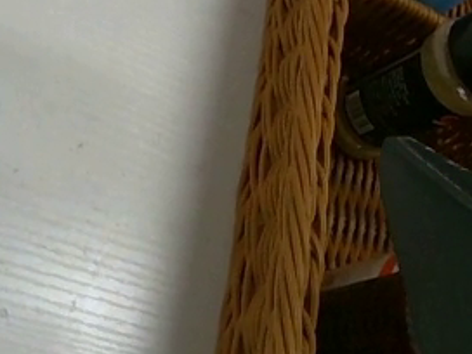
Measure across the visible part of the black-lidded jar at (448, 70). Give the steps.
Real size ≈ 3.5 cm
Edges: (433, 33), (468, 115)
Size in the image = √((468 − 433)² + (115 − 33)²) = 89 px
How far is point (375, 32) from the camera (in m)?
0.32
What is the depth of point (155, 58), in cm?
30.3
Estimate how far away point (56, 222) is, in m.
0.25
